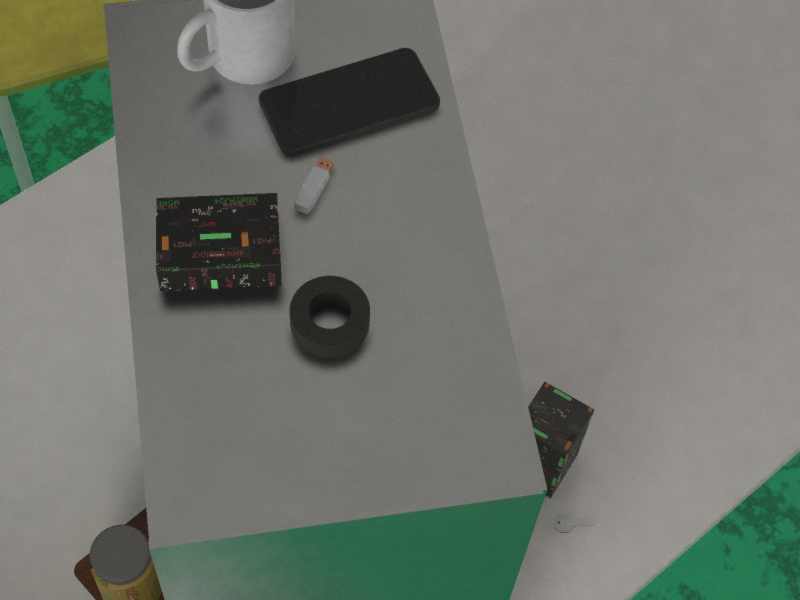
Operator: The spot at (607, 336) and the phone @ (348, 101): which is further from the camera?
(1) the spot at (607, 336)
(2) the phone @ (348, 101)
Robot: (1)
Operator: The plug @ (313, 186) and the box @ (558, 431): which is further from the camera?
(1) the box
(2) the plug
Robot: (1)
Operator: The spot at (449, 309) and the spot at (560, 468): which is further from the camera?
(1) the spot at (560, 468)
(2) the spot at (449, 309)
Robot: (1)
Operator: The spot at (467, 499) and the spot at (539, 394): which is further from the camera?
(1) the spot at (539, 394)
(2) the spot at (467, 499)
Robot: (1)
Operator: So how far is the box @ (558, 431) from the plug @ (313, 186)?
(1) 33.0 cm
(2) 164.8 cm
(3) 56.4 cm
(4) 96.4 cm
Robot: (3)
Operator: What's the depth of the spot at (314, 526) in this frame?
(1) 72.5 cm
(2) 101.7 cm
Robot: (2)
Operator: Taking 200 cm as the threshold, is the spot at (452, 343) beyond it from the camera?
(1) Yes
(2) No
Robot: (2)
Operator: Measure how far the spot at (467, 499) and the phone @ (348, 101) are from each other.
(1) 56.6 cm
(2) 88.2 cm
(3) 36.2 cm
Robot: (3)
